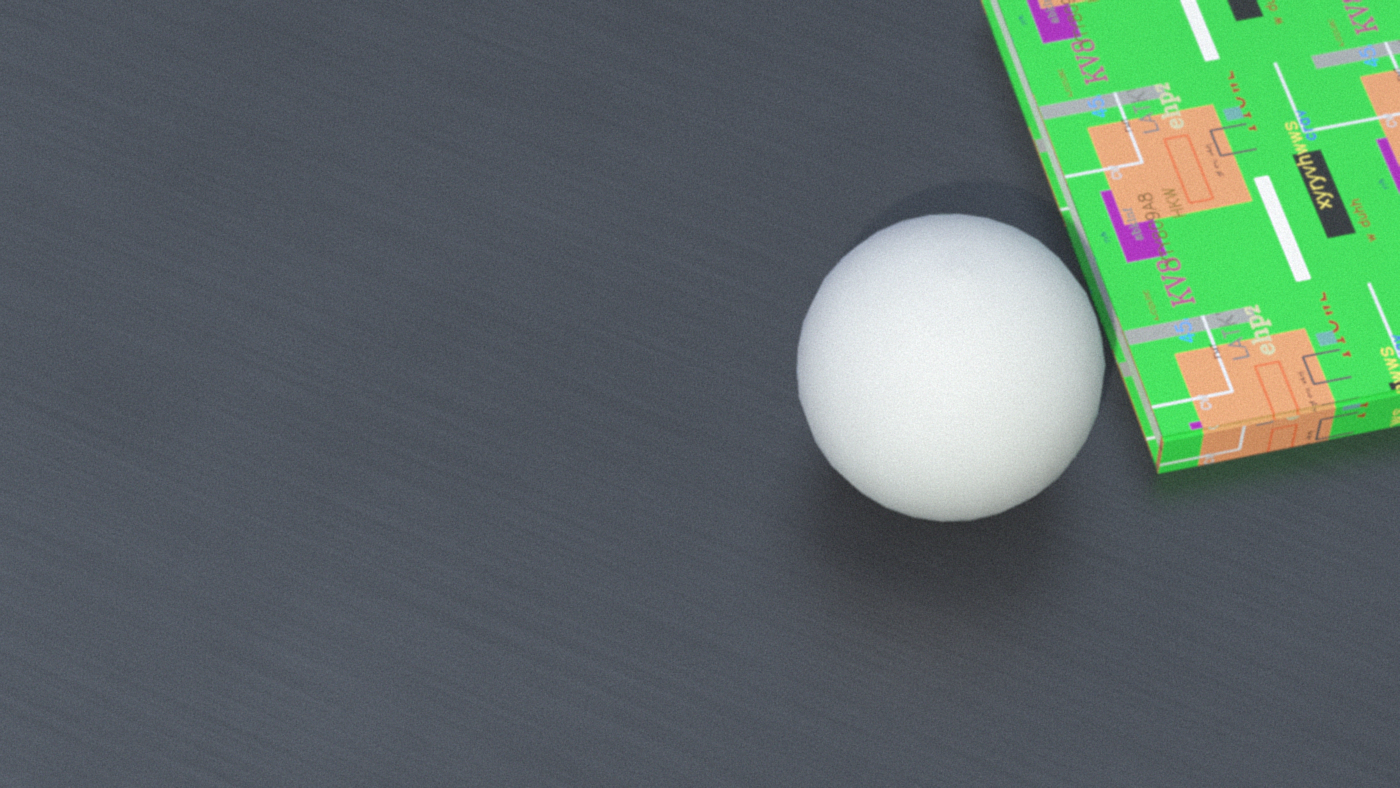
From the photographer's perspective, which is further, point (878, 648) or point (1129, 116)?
point (1129, 116)

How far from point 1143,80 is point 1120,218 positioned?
4.2cm

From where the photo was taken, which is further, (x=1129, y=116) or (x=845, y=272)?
(x=1129, y=116)

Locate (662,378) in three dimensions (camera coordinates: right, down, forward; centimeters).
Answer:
(-0.9, -0.4, 92.6)

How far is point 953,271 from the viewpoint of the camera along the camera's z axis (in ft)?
2.823

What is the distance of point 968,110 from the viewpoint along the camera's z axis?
0.973 meters

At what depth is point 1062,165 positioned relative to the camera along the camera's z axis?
94.6 centimetres

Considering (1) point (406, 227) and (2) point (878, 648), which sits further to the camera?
(1) point (406, 227)

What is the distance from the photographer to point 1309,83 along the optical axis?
0.961m

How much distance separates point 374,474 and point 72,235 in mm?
99

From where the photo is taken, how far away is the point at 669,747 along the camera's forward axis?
0.870 meters

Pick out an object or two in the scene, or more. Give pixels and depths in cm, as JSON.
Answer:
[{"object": "ball", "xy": [950, 367], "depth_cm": 85.4}]

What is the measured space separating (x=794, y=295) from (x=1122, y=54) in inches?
3.96

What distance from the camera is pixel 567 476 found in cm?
91.0

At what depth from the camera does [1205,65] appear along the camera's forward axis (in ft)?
3.163

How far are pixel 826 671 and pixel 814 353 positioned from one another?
0.227 feet

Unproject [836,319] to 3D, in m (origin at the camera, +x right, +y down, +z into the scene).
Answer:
(0.029, -0.016, 0.868)

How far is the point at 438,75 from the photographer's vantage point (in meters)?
0.978
